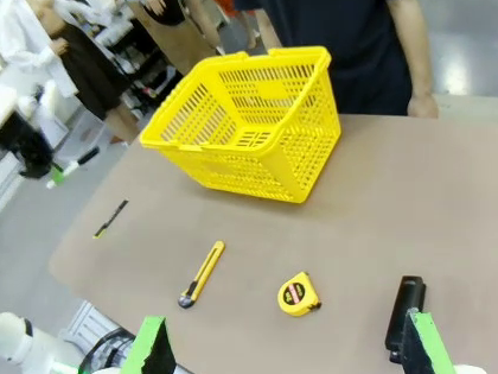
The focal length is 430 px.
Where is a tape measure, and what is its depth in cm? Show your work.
Location: (297, 297)
Edges: (279, 304), (313, 288)
Size in pixels = √((313 − 279)² + (304 − 288)²) = 38 px
Physical size ≈ 6.0 cm
Distance from the camera = focal length × physical size ÷ size in pixels = 430 × 6.0 ÷ 38 = 67.9 cm
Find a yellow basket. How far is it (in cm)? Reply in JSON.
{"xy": [249, 125], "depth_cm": 100.2}
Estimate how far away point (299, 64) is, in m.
0.789
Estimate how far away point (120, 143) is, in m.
3.266
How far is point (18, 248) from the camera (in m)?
3.024
